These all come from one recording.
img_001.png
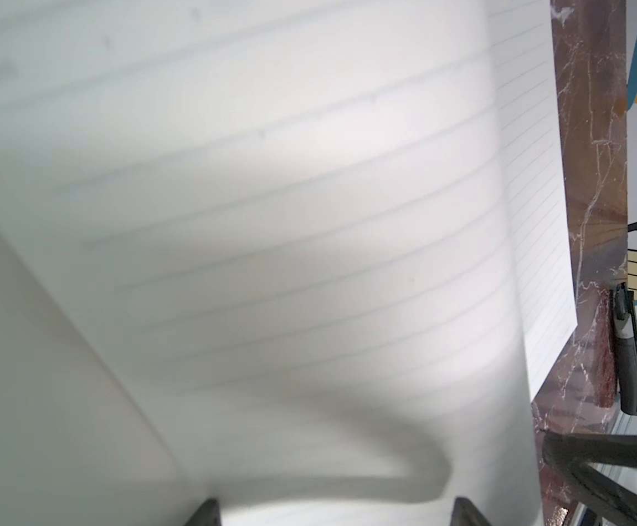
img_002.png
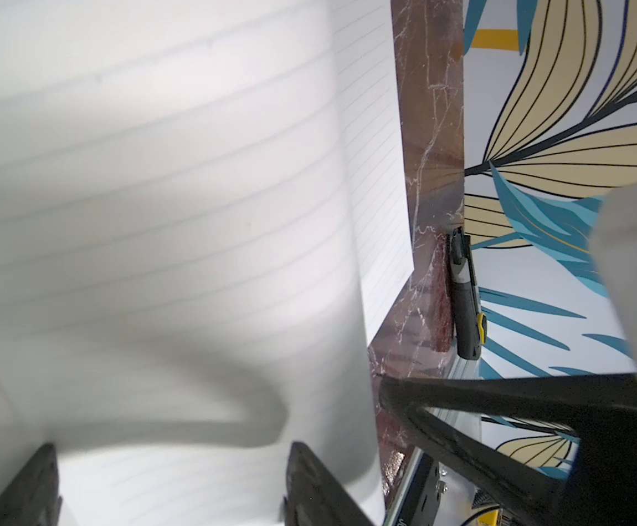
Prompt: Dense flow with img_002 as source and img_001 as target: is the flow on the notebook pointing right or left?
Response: right

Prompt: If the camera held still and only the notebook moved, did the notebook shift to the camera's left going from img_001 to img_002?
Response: yes

